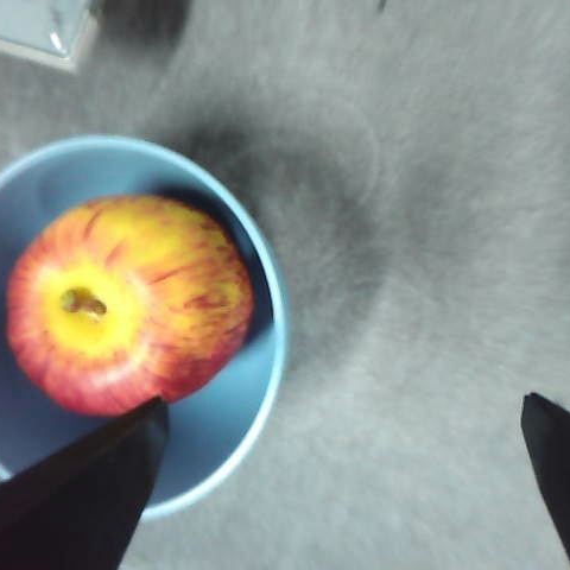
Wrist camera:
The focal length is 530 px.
**Question:** If someone blew on the apple at (130, 296) from the side facing the middle of the photo, which way would it drift in the image, left or right?
**Answer:** left

**Question:** From the wrist camera's view, which side of the apple at (130, 296) faces away from the gripper: left or right?
**Answer:** left

**Question:** If the arm reached for the image centre instead of the bowl at (11, 422), which way would it need to shift to reach the bowl at (11, 422), right or left?
**Answer:** left

